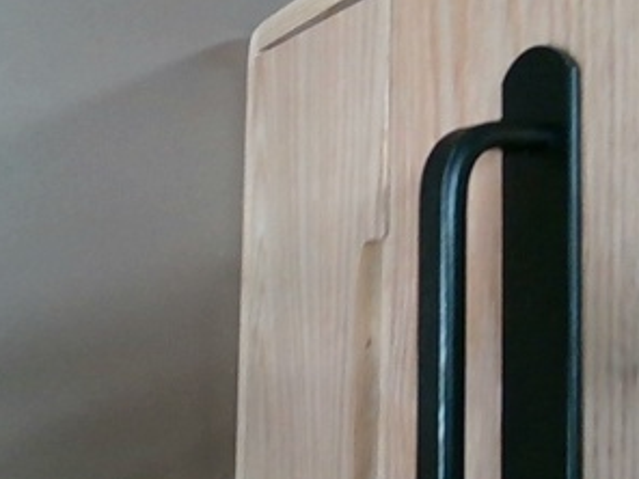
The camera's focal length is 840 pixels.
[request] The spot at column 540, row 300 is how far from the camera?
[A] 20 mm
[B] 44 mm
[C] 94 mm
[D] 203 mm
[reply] [D]
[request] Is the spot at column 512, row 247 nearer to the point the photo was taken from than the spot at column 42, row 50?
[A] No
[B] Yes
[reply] [B]
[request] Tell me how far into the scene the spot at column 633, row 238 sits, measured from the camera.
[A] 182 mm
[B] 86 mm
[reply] [A]
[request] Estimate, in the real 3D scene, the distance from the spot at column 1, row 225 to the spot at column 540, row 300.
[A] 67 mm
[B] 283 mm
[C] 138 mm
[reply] [B]
